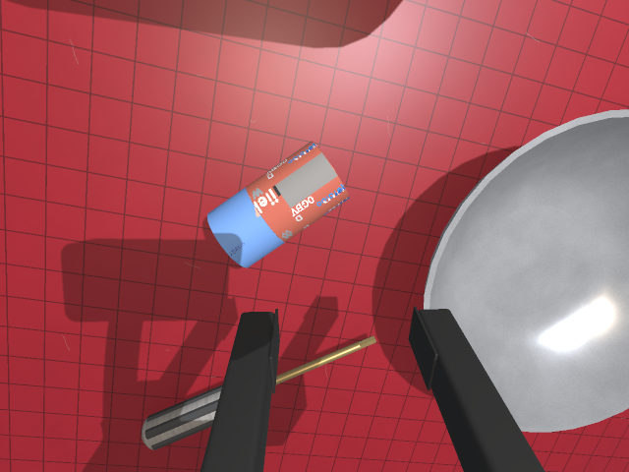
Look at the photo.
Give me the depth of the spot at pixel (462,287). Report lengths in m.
0.202 meters
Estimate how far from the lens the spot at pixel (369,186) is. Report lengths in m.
0.184 meters
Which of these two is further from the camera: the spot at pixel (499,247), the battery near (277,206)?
the spot at pixel (499,247)
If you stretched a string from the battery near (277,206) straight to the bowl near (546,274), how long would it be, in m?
0.174 meters
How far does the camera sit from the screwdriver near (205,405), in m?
0.192 meters
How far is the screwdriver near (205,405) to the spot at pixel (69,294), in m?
0.097 meters
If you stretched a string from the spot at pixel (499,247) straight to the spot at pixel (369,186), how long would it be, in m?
0.087 meters
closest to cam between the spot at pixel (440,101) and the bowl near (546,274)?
the spot at pixel (440,101)
